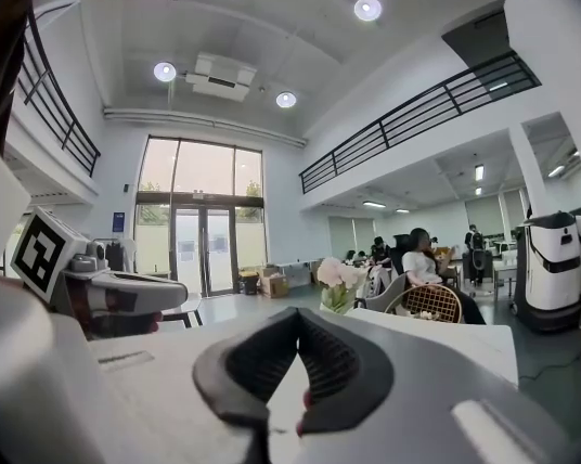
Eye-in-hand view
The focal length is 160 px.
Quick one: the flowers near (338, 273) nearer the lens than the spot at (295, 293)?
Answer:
yes
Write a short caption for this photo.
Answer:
A black-jawed gripper reaches over a table in a bright, high-ceilinged workspace where people sit in the background.
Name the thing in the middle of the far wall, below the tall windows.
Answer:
Glass double doors
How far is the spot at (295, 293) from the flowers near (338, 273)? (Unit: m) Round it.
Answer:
4.1 m
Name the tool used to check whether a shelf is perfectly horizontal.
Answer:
A spirit level
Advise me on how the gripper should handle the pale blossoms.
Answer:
Grip them gently by the stems so the petals aren't crushed.
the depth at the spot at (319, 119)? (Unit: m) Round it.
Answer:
4.3 m
